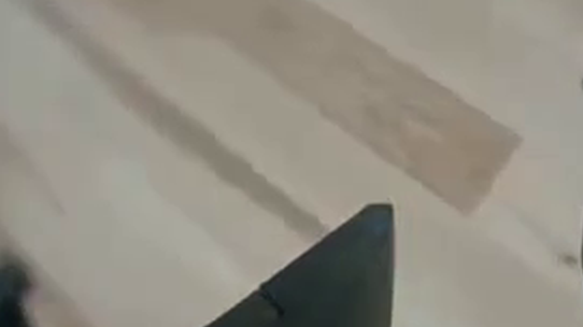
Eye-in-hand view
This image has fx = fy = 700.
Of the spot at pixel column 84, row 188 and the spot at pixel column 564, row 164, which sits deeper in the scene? The more distant is the spot at pixel column 84, row 188.
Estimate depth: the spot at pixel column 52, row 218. Roughly 431 mm from the viewpoint.
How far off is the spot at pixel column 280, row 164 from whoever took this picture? Around 371 mm.
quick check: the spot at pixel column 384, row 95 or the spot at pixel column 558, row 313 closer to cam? It looks like the spot at pixel column 558, row 313 is nearer.
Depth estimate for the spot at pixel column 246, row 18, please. 400 mm, roughly.
